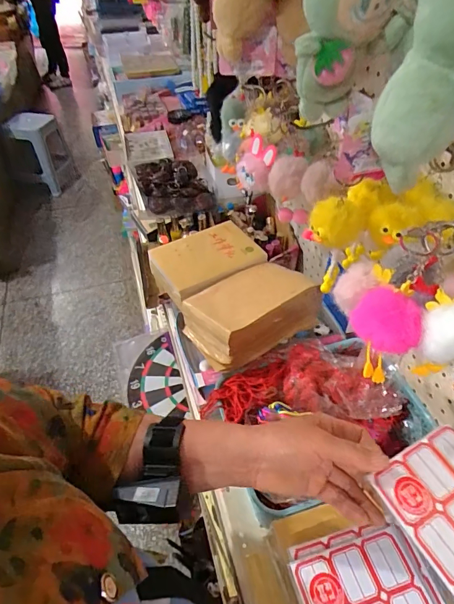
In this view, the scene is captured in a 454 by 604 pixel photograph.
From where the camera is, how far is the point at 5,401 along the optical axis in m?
0.315

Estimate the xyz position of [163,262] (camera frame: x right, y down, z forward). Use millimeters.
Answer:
(-109, -69, 685)

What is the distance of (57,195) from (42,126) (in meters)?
0.387

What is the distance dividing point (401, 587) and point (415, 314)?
0.274 meters

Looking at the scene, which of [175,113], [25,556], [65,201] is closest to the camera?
[25,556]

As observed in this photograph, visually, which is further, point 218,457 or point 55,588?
point 218,457

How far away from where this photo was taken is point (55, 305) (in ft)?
6.189

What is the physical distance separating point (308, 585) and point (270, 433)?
0.552ft

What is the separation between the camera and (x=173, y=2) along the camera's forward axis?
112.9 cm

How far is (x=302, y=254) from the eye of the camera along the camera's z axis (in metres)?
0.819

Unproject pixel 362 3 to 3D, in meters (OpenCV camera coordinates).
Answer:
(0.102, -0.226, 0.300)

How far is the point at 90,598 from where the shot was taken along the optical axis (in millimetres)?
219

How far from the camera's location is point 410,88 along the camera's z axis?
229 mm

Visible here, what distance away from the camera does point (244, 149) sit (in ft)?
1.878

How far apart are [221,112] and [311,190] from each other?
0.913ft

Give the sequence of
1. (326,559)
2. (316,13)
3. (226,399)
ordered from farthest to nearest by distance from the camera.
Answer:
1. (226,399)
2. (326,559)
3. (316,13)

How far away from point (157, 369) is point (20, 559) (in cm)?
71.9

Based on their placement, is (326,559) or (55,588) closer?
(55,588)

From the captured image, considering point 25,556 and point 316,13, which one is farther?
point 316,13

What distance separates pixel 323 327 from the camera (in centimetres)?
67.1

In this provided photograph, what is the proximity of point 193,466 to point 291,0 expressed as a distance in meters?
0.477

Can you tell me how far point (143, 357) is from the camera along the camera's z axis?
37.65 inches

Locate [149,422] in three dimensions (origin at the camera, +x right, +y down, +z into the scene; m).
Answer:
(-0.076, 0.119, 0.393)
